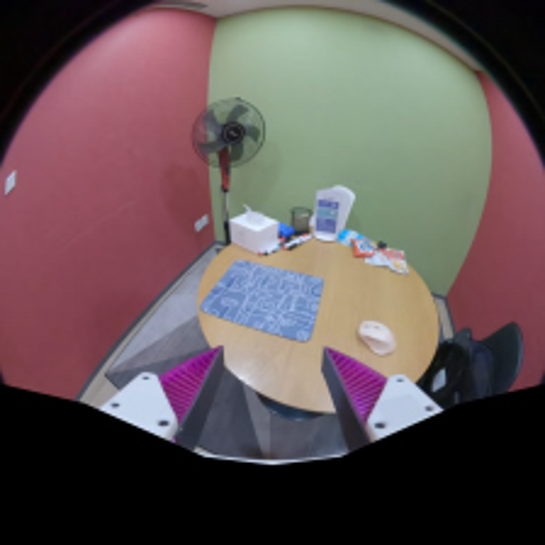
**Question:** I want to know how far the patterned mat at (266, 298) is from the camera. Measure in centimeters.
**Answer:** Estimated at 59.1 centimeters.

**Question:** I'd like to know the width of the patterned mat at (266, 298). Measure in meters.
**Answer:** The patterned mat at (266, 298): about 0.294 meters.

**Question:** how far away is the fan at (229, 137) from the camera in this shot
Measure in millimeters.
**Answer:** Roughly 985 millimeters from the viewpoint.

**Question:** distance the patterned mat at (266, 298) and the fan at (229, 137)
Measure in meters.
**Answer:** About 0.928 meters.

